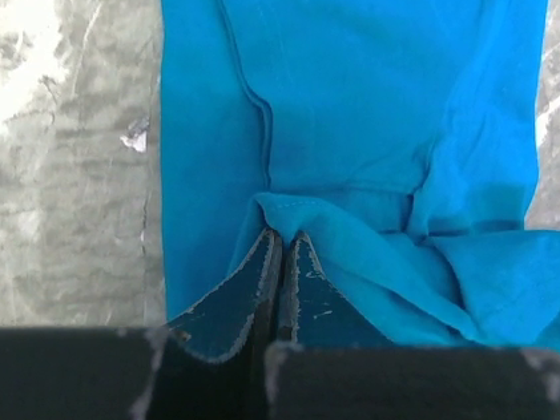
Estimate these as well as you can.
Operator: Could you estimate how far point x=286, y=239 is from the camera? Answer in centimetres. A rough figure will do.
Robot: 14 cm.
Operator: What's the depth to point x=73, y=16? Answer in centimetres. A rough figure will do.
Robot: 18 cm.
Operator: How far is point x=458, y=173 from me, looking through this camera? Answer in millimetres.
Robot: 250 mm.
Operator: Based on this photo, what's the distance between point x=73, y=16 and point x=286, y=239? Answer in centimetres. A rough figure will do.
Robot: 11 cm.
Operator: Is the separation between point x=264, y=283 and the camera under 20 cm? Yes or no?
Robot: Yes.
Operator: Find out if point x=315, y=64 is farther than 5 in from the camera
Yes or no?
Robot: Yes.
